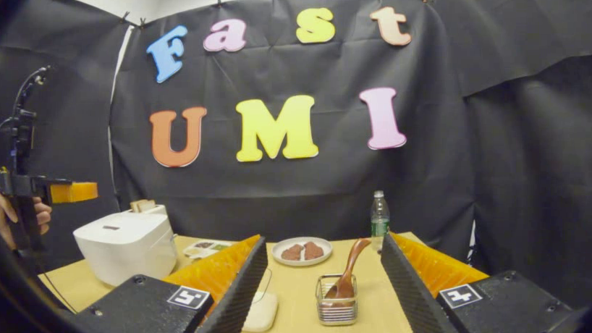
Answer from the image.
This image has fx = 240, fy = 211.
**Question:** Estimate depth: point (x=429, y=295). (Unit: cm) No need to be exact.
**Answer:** 7 centimetres

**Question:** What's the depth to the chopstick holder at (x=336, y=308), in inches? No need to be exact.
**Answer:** 14 inches

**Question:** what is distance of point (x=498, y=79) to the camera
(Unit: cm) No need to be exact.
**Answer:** 57 centimetres

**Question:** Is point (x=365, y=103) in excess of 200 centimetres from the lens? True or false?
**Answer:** false

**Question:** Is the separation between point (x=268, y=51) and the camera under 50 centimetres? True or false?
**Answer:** false

